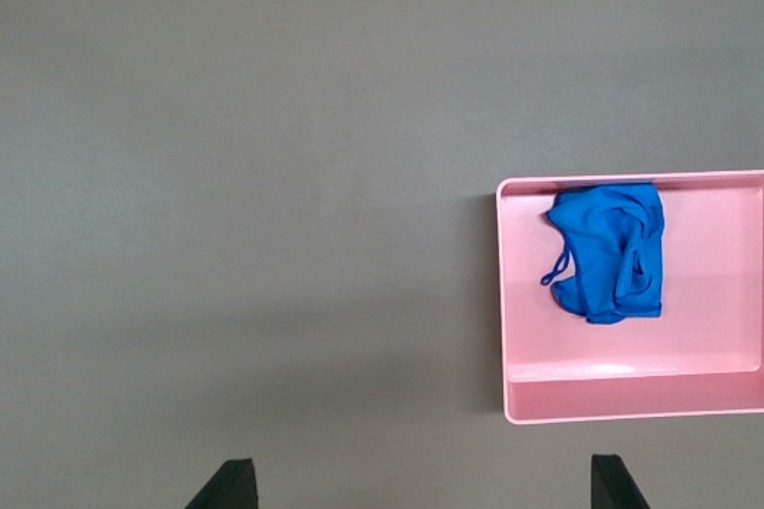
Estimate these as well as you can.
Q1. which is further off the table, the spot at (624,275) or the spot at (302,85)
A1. spot at (624,275)

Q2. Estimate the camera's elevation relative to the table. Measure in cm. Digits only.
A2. 64.7

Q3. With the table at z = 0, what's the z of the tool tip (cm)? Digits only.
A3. 49.0

